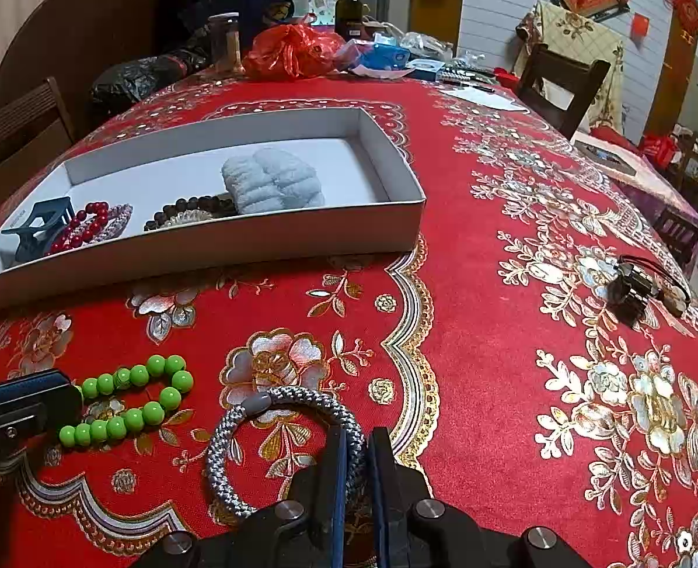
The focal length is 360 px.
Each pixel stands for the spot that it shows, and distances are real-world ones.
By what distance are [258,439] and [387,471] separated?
57 mm

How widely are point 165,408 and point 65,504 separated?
65mm

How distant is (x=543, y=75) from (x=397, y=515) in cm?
108.8

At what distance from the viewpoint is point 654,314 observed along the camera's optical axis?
0.186m

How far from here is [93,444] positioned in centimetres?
11.4

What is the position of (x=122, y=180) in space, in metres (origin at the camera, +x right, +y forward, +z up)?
(-0.226, 0.305, 0.116)

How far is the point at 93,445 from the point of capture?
0.114 m

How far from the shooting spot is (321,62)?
0.658 m

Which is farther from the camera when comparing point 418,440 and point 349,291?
point 349,291

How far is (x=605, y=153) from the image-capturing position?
1.553 meters

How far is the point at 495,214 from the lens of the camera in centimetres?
25.4

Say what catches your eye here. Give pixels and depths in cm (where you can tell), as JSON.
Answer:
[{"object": "small dark hair accessory", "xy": [637, 283], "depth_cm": 17.4}, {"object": "red plastic bag", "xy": [286, 51], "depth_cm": 63.2}, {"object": "jar", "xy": [226, 41]}, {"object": "grey braided hair tie", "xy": [240, 418]}]

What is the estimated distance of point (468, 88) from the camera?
0.680 m

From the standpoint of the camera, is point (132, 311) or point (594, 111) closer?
point (132, 311)

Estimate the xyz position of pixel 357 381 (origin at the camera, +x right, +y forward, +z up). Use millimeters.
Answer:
(4, 144, -40)

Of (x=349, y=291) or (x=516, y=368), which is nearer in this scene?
(x=516, y=368)

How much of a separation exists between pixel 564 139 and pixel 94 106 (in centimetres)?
106.7

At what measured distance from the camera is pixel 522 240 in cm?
23.1
